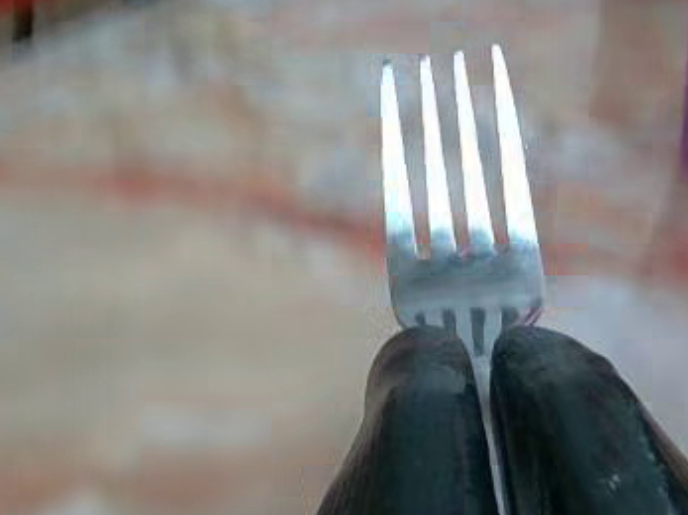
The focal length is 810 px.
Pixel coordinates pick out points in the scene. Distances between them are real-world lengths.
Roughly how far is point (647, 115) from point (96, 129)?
0.649 ft

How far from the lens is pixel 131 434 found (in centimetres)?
15.6

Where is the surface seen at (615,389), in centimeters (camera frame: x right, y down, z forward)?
(2.6, 1.3, 7.4)

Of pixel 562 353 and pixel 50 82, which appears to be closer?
pixel 562 353

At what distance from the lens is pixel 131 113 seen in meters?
0.297

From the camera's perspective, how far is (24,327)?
187mm

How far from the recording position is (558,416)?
0.071 metres

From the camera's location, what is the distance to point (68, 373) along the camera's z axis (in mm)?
172

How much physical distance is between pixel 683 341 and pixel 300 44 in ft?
0.798

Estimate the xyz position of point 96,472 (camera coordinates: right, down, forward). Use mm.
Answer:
(-46, 40, 148)

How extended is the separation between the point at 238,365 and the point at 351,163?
0.104 m

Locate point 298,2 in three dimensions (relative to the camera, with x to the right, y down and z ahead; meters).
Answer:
(-0.024, -0.134, 0.428)

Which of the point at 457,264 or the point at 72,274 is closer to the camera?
the point at 457,264

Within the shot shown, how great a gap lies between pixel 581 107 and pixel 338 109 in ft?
0.301

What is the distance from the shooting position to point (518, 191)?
0.432 feet

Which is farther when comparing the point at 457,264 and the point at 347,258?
the point at 347,258

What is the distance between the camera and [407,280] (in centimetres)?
12.2

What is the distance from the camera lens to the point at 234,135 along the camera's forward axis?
0.913 feet

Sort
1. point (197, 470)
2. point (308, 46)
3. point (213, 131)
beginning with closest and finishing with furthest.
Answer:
point (197, 470) → point (213, 131) → point (308, 46)

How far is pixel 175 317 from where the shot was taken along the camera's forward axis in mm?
189

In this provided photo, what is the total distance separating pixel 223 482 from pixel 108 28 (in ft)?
0.982

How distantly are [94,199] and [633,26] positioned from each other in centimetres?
28.3

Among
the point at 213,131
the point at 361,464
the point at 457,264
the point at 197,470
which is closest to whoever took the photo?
the point at 361,464
